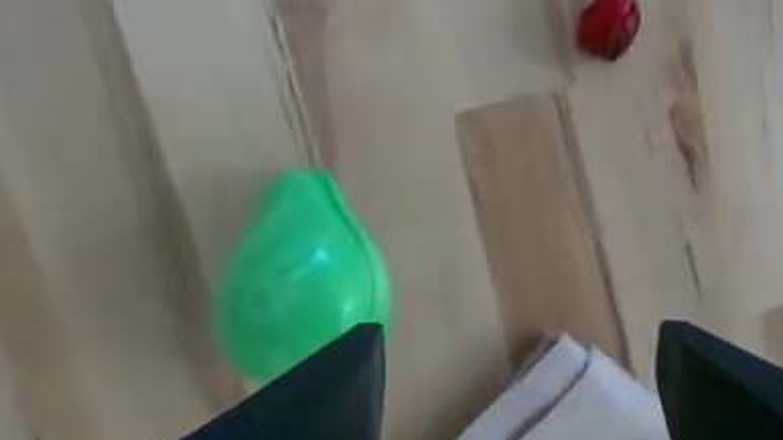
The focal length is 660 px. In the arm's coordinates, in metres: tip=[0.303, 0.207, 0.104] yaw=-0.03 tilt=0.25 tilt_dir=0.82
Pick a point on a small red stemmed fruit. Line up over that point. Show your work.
Small red stemmed fruit: pixel (609, 15)
Spot straight below the gripper: (435, 235)
Offset right in the picture ≈ 0.055 m
Offset up in the picture ≈ 0.072 m
Picture right, in the arm's axes = (cos(yaw), sin(yaw)) = (cos(-0.03), sin(-0.03)) = (1.000, -0.030)
Picture up, in the arm's axes = (-sin(yaw), cos(yaw)) = (0.030, 1.000)
Move = offset right × picture right + offset up × picture up = 0.055 × (1.000, -0.030) + 0.072 × (0.030, 1.000) = (0.057, 0.070) m
Target = tip + move = (0.303, 0.207) + (0.057, 0.070) = (0.360, 0.277) m
Length of the move = √(0.057² + 0.070²) = 0.090 m
Lined up before the move (within 0.02 m)? 0.090 ≥ 0.02, so no
